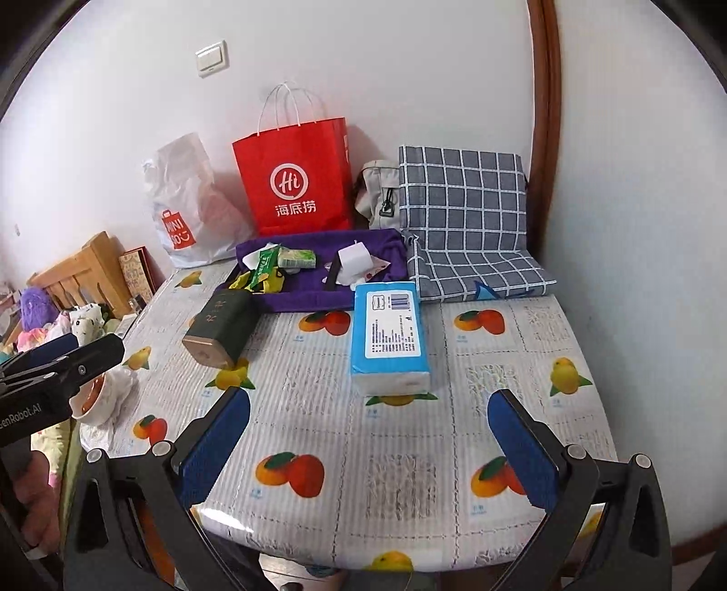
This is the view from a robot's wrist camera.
The range offset of the grey checked cushion located at (464, 214) beyond the blue tissue pack located at (391, 334) is 16.6 cm.
The extra depth of the grey bag located at (377, 191) over the dark green tin located at (223, 328) is 19.9 cm.
The distance between the lens and the fruit-print tablecloth located at (409, 478) is 26.0 cm.
The camera is separated from the white block located at (355, 259) by 46.0 cm.
Point (494, 344) lies at roughly 38.0 cm from the camera.
The red paper bag located at (296, 177) has a depth from the camera of 52.7 cm.
Along the camera's viewing axis, the white Miniso bag located at (191, 200) is 47.3 cm out.
